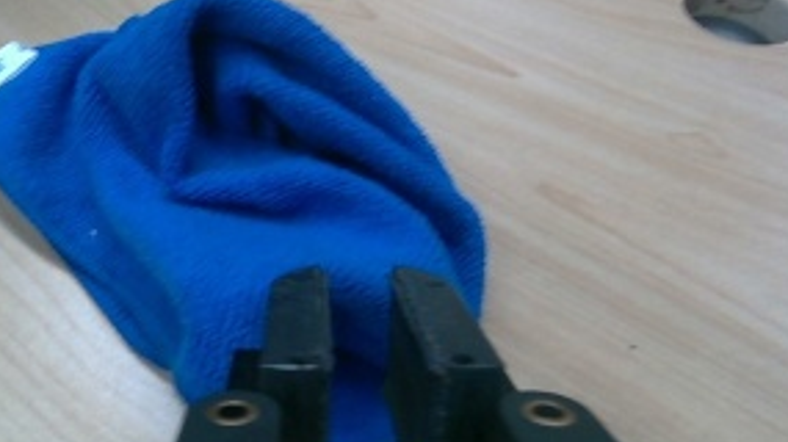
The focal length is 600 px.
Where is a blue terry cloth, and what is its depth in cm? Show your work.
Position in the image: (211, 158)
Endpoints: (104, 308), (375, 82)
Span in the image = √((375 − 104)² + (308 − 82)²) = 353 px
Physical span ≈ 10.9 cm
Depth = focal length × physical span ÷ span in the image = 600 × 10.9 ÷ 353 = 18.5 cm
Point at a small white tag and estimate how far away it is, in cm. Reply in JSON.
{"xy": [12, 59], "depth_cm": 22.1}
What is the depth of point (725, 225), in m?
0.207
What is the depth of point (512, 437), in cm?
6.6
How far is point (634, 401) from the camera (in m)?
0.171
